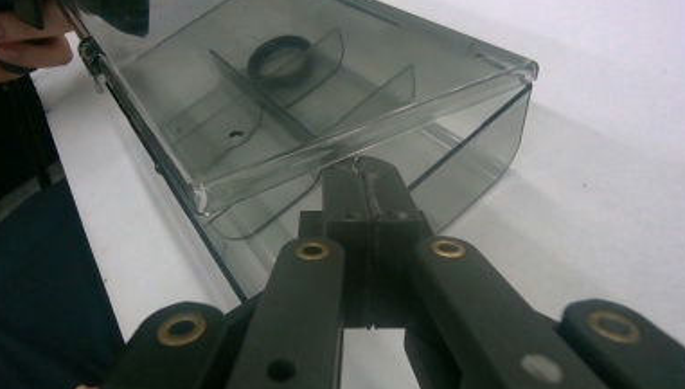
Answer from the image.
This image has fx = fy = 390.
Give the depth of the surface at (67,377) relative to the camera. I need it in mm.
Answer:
Seen from the camera, the surface at (67,377) lies at a depth of 237 mm.
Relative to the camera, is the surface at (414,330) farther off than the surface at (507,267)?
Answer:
nope
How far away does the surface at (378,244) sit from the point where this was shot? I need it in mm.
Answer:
From where the picture was taken, the surface at (378,244) is about 85 mm away.
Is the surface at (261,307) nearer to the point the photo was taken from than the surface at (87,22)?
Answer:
yep
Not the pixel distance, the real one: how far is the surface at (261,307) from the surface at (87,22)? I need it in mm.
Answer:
A straight line from the surface at (261,307) to the surface at (87,22) would be 223 mm long.
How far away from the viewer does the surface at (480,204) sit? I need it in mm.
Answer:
The surface at (480,204) lies at roughly 165 mm from the camera.
